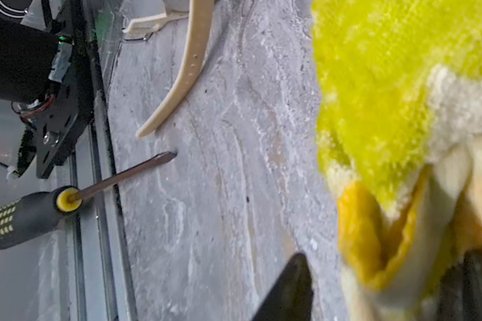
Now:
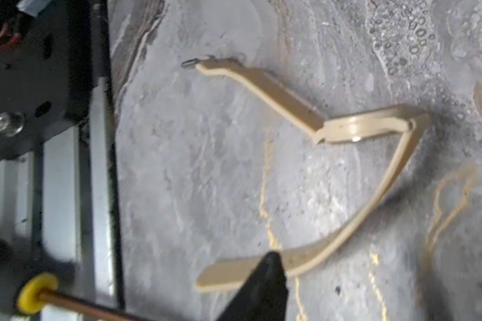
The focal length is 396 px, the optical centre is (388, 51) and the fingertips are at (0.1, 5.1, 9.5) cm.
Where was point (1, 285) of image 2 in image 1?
[47, 202]
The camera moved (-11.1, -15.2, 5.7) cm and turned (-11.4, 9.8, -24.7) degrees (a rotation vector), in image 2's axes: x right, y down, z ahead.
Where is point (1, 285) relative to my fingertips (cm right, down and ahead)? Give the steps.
Same point in image 1: (47, 202)
Lens distortion: small
Without the rotation = (47, 202) rotated by (11.4, -9.8, 24.7) degrees = (-105, -56)
Disparity in y = -56 - 285 = -341 px
Pixels from centre = -56 - 51 = -107 px
Depth = (focal length · move down - pixels from centre · move ahead) / disparity = (396 · (-15.2) - (-107) · 5.7) / (-341) = (-6019.2 - (-609.9)) / (-341) = -5409.3 / (-341) = 15.9 cm
Right of the camera ≈ -15.5 cm
Down from the camera ≈ 8.8 cm
From the fingertips = (right, down, depth) - fingertips = (-15.5, 8.8, 15.9) - (0.1, 5.1, 9.5) = (-15.6, 3.7, 6.4) cm
Between the fingers? no
